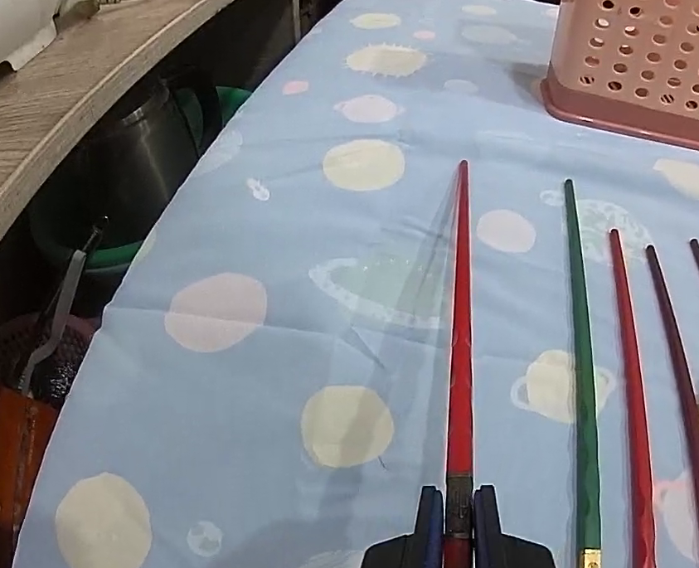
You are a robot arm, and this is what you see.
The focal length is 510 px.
Estimate the true distance between point (x=216, y=88) and point (x=109, y=181). In centimeters, please. 20.4 cm
How far apart are point (x=333, y=454) and point (x=631, y=89) in real space, point to point, in centimeters? 28.8 cm
Depth estimate for point (x=216, y=88), please. In centimeters, please. 61.5 cm
How far does point (x=303, y=217) sit from point (x=588, y=157), in centimeters? 17.5 cm
Where along the depth axis is point (x=414, y=500), counting from the camera, in centimeters? 16.6 cm
In this image, which is closer: point (x=588, y=157) or point (x=109, y=181)? Point (x=588, y=157)
